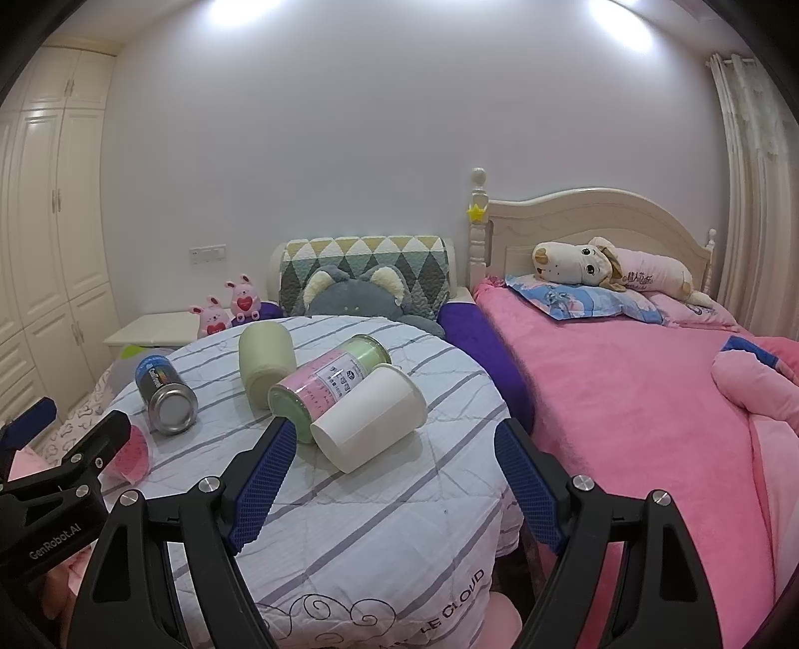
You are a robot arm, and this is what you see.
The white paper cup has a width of 6 centimeters.
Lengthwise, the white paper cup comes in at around 10 centimeters.
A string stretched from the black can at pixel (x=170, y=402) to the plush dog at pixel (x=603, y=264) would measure 136 centimeters.
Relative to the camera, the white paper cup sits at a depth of 25 centimeters.
